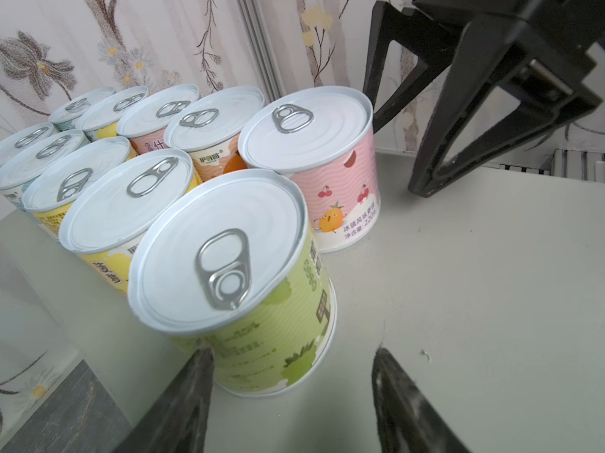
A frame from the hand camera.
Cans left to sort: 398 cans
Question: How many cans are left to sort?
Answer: There are 398 cans left to sort.

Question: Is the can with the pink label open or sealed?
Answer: It is sealed, with its pull tab lying flat on the lid.

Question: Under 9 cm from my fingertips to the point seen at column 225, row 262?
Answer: Yes

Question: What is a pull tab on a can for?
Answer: It is pulled to open the can's lid without a can opener.

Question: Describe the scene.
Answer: Several sealed cans with colourful labels and pull-tab lids stand in rows on a pale surface. Dark gripper fingers show at the bottom edge, and another black gripper-like device reaches in at the upper right. Behind them is a pale backdrop patterned with flowers and branches.

